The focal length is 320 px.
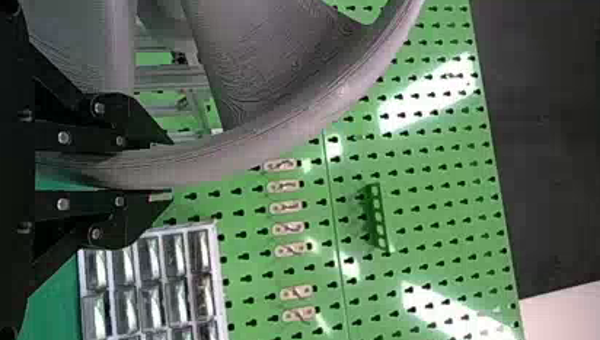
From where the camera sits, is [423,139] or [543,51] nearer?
[423,139]

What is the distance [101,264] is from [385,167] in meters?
0.646

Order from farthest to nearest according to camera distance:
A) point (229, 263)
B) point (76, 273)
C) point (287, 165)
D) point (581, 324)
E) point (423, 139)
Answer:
point (581, 324) > point (423, 139) > point (287, 165) > point (229, 263) > point (76, 273)

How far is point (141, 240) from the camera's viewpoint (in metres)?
0.539

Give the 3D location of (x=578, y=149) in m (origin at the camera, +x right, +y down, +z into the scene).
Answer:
(0.940, -0.069, 1.052)

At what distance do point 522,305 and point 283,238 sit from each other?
2.673ft

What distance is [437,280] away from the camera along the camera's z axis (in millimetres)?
812

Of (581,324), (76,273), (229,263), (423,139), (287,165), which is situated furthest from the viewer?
(581,324)

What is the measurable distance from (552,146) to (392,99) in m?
0.627

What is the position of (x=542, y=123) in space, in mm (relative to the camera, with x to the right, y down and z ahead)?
(796, -153, 1025)

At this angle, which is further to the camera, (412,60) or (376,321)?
(412,60)

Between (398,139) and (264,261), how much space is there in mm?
460

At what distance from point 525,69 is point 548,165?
0.324m

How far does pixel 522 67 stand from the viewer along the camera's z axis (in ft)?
3.360

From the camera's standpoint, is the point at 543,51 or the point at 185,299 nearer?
the point at 185,299

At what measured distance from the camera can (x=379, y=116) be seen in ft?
2.701

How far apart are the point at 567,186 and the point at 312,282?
92.5cm

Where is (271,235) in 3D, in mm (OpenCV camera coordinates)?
(-66, 153, 733)

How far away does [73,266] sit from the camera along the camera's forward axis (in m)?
0.512

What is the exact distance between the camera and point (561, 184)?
40.29 inches

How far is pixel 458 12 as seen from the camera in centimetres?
90.8

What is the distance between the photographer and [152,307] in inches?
20.13

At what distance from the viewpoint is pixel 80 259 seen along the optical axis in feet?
1.698
